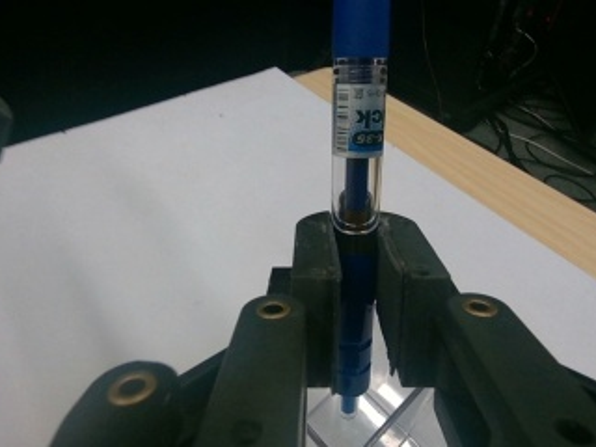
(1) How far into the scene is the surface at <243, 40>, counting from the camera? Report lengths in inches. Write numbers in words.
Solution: twenty-five inches
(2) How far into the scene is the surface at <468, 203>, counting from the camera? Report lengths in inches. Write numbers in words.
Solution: thirteen inches
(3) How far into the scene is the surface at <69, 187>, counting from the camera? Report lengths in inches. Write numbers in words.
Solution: thirteen inches
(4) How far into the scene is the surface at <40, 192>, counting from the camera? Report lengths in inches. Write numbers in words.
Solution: thirteen inches
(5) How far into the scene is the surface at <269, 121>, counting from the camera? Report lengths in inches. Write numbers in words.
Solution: sixteen inches
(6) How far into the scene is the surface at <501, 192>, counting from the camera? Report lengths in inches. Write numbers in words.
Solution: fourteen inches
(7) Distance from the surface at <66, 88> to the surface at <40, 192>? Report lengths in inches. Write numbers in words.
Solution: ten inches
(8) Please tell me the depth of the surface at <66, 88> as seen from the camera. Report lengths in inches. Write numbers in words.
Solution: twenty inches
